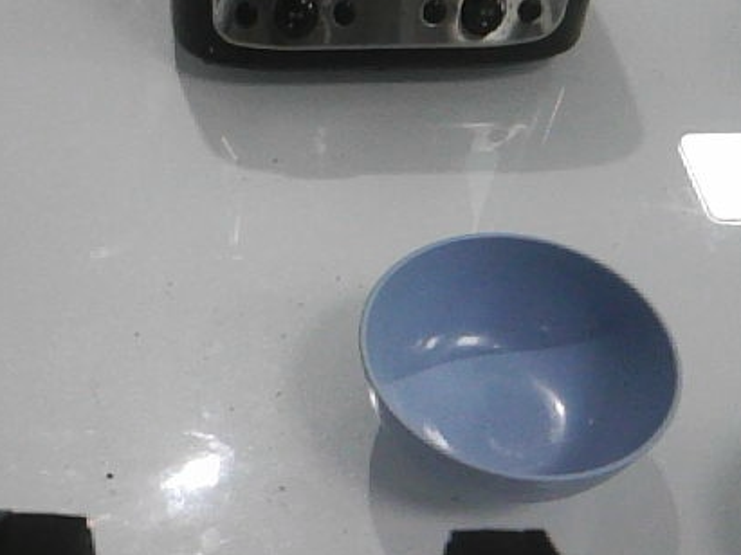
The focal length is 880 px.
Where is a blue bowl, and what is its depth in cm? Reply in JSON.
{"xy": [516, 355], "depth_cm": 43.4}
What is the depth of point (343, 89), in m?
0.575
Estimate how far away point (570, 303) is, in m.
0.421
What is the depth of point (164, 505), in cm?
39.0
